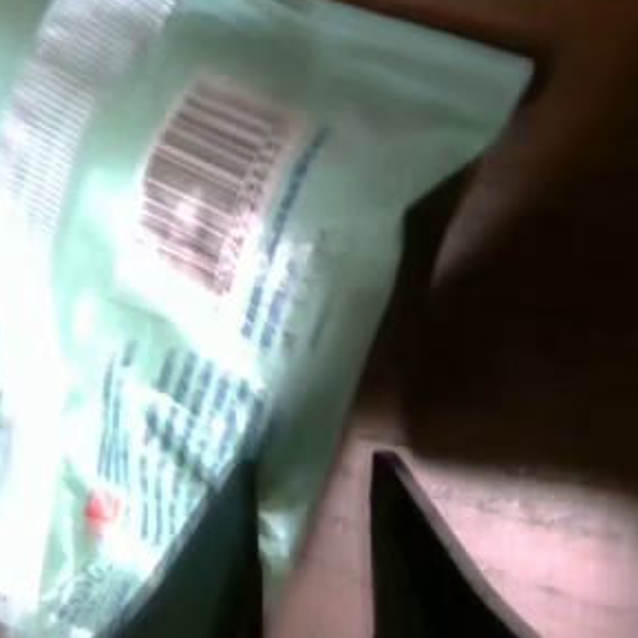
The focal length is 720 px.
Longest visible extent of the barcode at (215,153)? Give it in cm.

2.2 centimetres.

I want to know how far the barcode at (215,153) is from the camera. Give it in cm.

8.1 centimetres.

